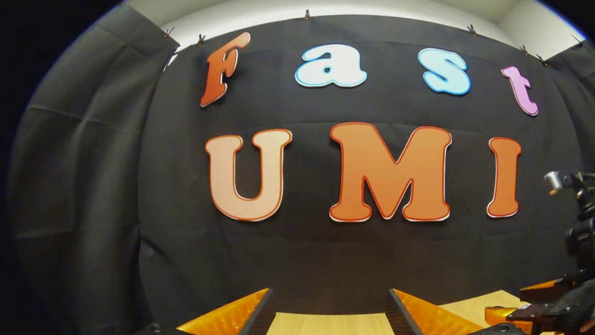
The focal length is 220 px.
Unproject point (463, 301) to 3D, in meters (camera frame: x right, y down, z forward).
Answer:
(0.615, 0.551, 0.476)

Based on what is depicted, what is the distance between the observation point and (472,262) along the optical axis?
1.639 feet

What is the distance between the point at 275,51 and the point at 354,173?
63.7 cm

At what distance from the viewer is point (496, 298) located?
40.7 cm

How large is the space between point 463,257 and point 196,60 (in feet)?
4.74

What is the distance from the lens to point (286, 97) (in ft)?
2.35

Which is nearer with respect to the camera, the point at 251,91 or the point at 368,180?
the point at 368,180

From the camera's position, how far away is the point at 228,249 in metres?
0.70

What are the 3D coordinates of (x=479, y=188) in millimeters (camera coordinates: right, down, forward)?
(594, 54, 526)

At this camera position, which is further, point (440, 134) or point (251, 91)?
point (251, 91)

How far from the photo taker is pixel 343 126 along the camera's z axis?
0.66 m

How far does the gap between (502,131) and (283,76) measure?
828 mm

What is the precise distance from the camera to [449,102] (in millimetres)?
584

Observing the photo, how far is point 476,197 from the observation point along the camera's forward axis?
526 mm

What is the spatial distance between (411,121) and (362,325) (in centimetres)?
77.3

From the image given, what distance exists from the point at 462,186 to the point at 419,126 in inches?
10.37

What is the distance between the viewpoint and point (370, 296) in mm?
586

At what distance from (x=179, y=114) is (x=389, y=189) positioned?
85.4cm

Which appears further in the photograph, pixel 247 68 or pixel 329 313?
pixel 247 68

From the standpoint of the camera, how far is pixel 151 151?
2.425ft

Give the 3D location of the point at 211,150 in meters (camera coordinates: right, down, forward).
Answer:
(-0.315, -0.077, 0.748)
